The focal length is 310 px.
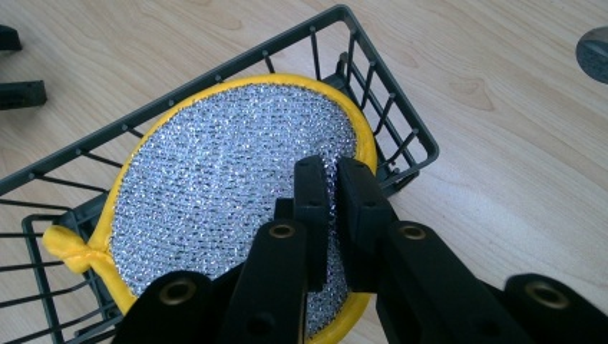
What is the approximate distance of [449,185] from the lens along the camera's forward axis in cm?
23.3

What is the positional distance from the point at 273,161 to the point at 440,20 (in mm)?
225

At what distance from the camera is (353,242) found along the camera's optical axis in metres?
0.08

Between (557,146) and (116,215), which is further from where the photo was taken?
(557,146)

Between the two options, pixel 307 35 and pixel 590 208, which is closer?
pixel 307 35

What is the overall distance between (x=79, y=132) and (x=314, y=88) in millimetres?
250

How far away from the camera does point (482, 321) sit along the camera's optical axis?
48 millimetres

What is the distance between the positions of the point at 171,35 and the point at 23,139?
16.4cm

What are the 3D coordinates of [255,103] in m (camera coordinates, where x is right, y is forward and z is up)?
(-0.020, 0.134, 0.029)

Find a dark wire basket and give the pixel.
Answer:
(387, 101)

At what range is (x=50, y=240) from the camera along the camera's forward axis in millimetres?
151

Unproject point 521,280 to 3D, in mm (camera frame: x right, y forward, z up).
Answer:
(41, 59, -21)

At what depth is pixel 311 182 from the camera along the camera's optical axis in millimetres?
90

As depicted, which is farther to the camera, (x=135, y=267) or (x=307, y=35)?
(x=307, y=35)

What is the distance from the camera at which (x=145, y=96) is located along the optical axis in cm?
27.6

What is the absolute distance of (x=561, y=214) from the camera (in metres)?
0.22

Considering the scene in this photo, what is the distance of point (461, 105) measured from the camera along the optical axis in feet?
0.80

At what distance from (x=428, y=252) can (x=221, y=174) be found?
0.273ft
